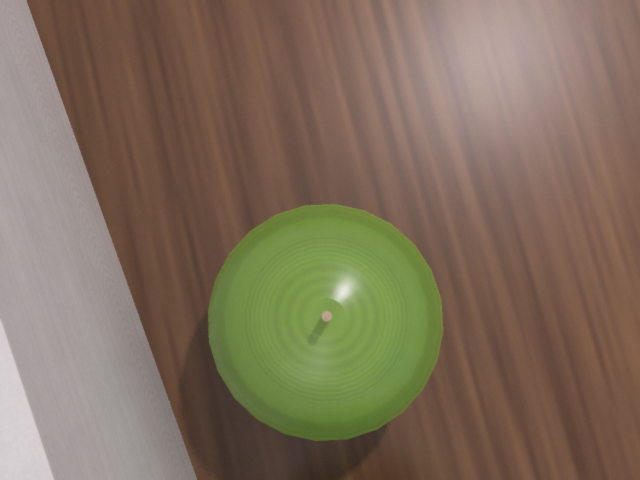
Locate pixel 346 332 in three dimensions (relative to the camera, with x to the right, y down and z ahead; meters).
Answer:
(0.007, 0.024, 0.202)

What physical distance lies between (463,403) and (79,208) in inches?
5.48

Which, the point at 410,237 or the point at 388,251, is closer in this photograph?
the point at 388,251

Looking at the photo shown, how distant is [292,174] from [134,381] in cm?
9.0

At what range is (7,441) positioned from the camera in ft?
0.469

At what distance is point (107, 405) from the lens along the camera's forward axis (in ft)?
0.628

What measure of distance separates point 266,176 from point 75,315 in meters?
0.097

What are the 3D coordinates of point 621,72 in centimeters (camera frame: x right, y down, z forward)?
(10.6, -5.9, 27.7)

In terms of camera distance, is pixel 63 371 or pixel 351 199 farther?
pixel 351 199

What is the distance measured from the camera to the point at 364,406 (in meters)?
0.208

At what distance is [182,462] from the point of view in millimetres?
247

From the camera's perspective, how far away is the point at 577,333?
265 mm

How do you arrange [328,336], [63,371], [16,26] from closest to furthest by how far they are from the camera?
[63,371] → [328,336] → [16,26]

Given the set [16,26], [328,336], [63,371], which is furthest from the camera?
[16,26]

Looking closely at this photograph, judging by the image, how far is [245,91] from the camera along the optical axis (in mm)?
275

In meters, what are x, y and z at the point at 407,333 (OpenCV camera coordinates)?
(0.023, 0.025, 0.207)

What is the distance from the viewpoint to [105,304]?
22.7 cm

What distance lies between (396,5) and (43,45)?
0.414ft

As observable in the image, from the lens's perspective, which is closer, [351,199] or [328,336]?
[328,336]

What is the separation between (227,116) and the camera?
27.4 centimetres

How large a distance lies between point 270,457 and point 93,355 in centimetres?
8.7

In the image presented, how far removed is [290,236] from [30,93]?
3.62 inches

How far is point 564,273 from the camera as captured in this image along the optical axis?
0.267 metres
